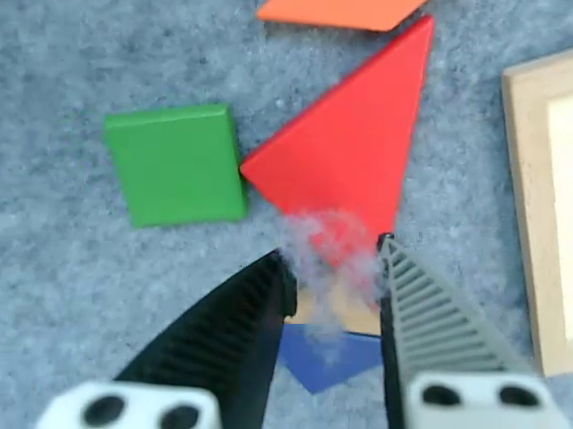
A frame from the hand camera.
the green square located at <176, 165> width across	3.6 centimetres
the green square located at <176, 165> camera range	13.1 centimetres
